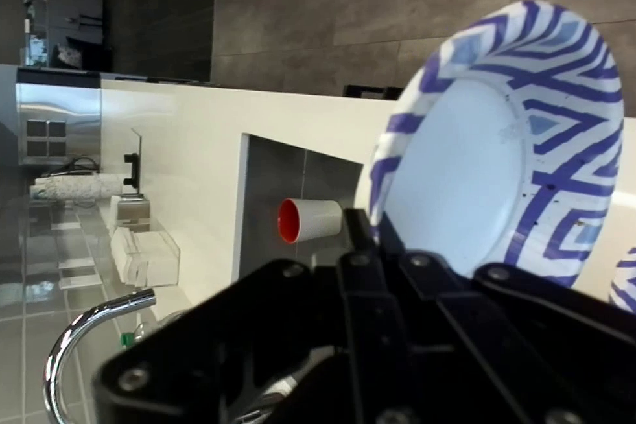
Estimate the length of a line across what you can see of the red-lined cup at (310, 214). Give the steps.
Real span ≈ 8.1 cm
Endpoints: (310, 200), (310, 240)
Span in the image = 240 − 200 = 40 px
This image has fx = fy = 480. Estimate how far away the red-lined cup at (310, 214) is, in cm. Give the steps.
Depth = focal length × real span / span in the image = 480 × 8.1 / 40 = 97.2 cm
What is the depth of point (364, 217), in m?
0.158
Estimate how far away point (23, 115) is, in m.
2.517
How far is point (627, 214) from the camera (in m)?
0.351
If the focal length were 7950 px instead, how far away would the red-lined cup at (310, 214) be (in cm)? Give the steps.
Depth = focal length × real span / span in the image = 7950 × 8.1 / 40 = 1609.9 cm
